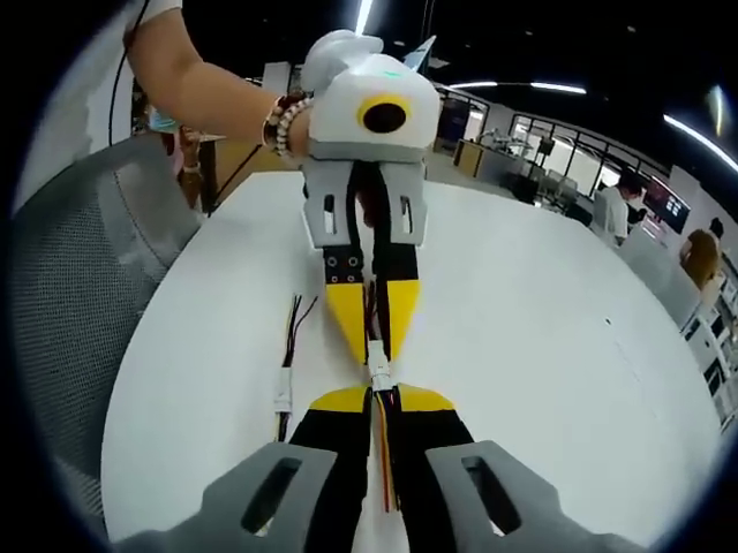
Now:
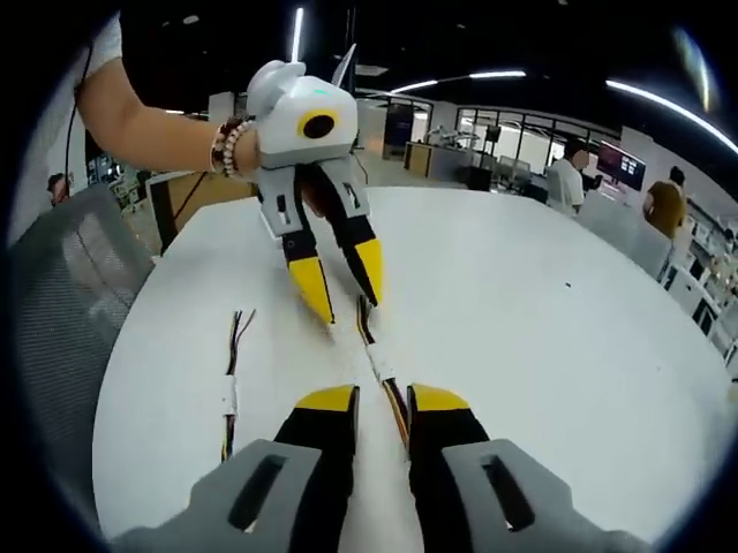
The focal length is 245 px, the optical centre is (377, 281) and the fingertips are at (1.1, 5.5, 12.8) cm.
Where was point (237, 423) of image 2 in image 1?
[290, 422]
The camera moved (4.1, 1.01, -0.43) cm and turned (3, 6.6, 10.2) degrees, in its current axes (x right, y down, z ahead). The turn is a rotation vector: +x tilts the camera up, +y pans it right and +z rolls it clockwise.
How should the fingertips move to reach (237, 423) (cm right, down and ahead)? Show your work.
Same point in image 1: (290, 422)
Lens distortion: too large to triangulate
Depth ≈ 11.9 cm
Right of the camera ≈ -9.0 cm
Down from the camera ≈ 9.2 cm
Offset = (right, down, depth) − fingertips = (-9.0, 9.2, 11.9) − (1.1, 5.5, 12.8) = (-10.1, 3.7, -0.9) cm
If I closed now, would that point be between the fingertips? no
